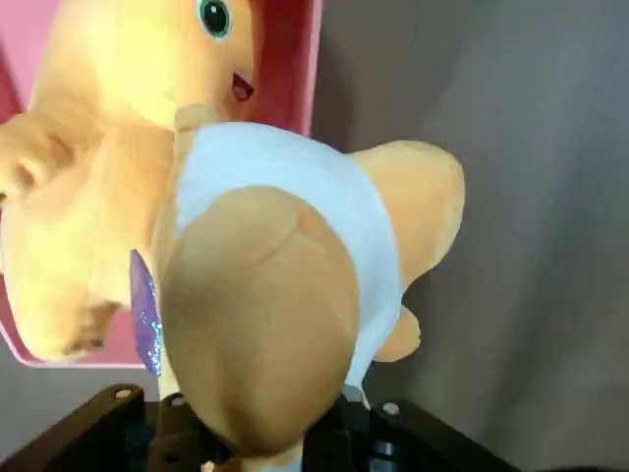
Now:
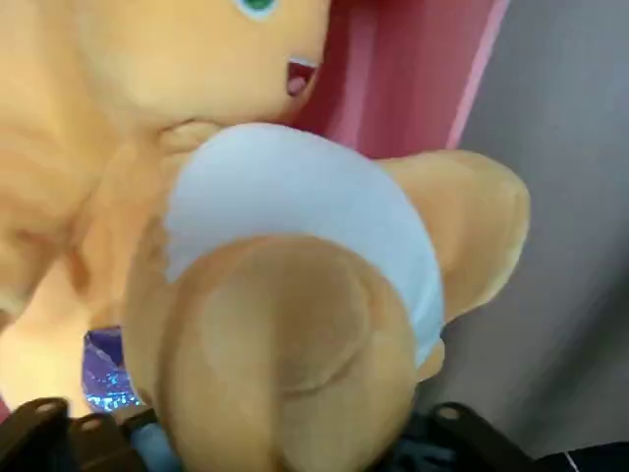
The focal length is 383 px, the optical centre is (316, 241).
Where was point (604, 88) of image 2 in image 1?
[483, 107]
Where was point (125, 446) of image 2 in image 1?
on the gripper
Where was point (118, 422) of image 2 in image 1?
on the gripper
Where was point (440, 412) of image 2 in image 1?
on the gripper
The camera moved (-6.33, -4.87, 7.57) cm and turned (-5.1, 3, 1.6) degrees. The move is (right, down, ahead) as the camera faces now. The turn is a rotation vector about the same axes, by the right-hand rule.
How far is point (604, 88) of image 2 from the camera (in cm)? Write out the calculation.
In image 1: (483, 107)
Lens distortion: small
With the camera's turn undone = (483, 107) rotated by (5.1, -3, -1.6) degrees = (461, 66)
Disparity in x = 461 - 604 = -143 px
Pixels from centre = 461 - 316 = 145 px
Depth = (focal length * move right - pixels from centre * move ahead) / disparity = (383 * (-6.33) - 145 * 7.57) / (-143) = (-2424.39 - 1097.65) / (-143) = -3522.04 / (-143) = 24.6 cm
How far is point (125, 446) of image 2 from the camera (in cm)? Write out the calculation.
In image 1: it moves with the camera, so can't triangulate
Depth by eye ≈ 9.1 cm
